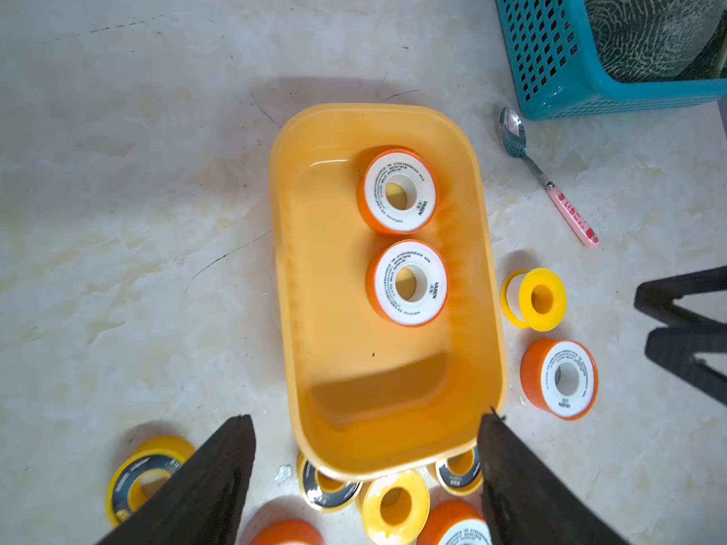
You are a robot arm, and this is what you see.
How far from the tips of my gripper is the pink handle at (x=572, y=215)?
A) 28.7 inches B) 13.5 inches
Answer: B
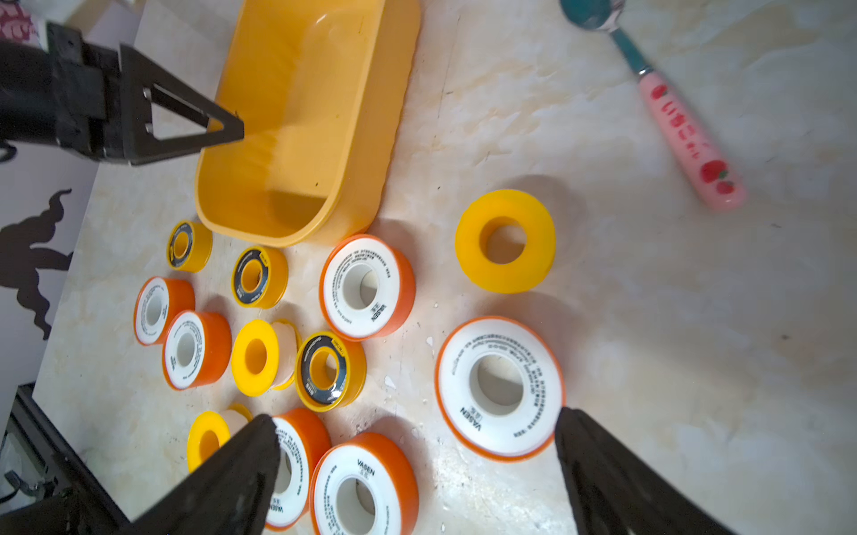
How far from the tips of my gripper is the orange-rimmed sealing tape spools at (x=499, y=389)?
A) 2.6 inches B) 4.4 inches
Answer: B
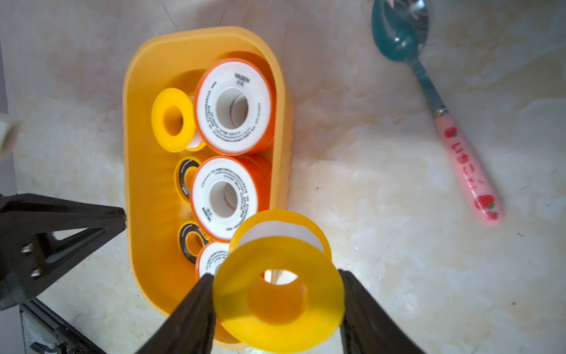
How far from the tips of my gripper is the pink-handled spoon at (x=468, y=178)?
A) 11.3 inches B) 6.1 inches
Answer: B
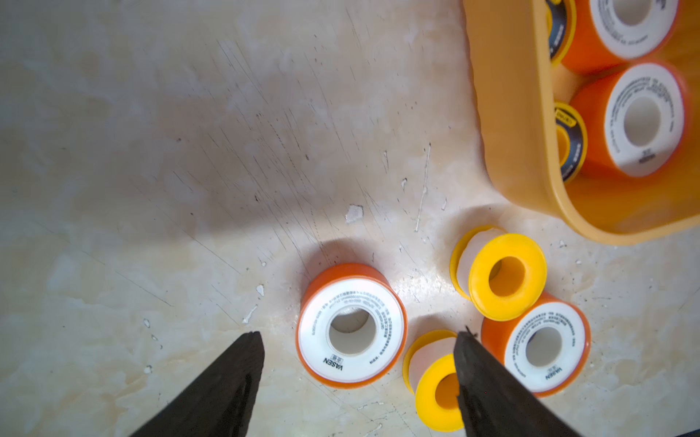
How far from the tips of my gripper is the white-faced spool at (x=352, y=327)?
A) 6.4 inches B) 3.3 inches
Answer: B
